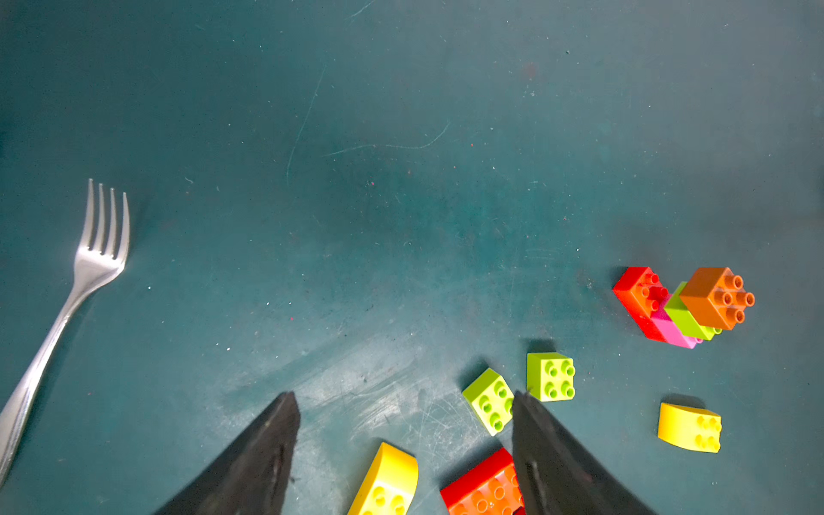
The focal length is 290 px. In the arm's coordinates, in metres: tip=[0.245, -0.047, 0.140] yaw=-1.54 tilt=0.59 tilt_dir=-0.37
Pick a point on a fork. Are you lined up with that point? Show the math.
Fork: pixel (98, 265)
Where the gripper would land: (366, 333)
Gap right in the image ≈ -0.170 m
Gap up in the image ≈ 0.049 m
Image right, in the arm's axes = (cos(yaw), sin(yaw)) = (cos(-1.54), sin(-1.54)) = (0.031, -1.000)
Image up, in the arm's axes = (-sin(yaw), cos(yaw)) = (1.000, 0.031)
Move = gap right × image right + gap up × image up = -0.170 × (0.031, -1.000) + 0.049 × (1.000, 0.031) = (0.044, 0.172) m
Goal = tip + move = (0.245, -0.047) + (0.044, 0.172) = (0.289, 0.125) m
Length of the move = √(0.044² + 0.172²) = 0.178 m
Lined up (within 0.02 m)? 0.178 ≥ 0.02, so no
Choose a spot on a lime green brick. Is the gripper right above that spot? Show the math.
Lime green brick: pixel (550, 371)
Where the gripper would land: (366, 333)
Gap right in the image ≈ 0.151 m
Gap up in the image ≈ -0.035 m
Image right, in the arm's axes = (cos(yaw), sin(yaw)) = (cos(-1.54), sin(-1.54)) = (0.031, -1.000)
Image up, in the arm's axes = (-sin(yaw), cos(yaw)) = (1.000, 0.031)
Move = gap right × image right + gap up × image up = 0.151 × (0.031, -1.000) + (-0.035) × (1.000, 0.031) = (-0.030, -0.152) m
Goal = tip + move = (0.245, -0.047) + (-0.030, -0.152) = (0.215, -0.199) m
Length of the move = √((-0.030)² + (-0.152)²) = 0.155 m
Lined up (within 0.02 m)? 0.155 ≥ 0.02, so no
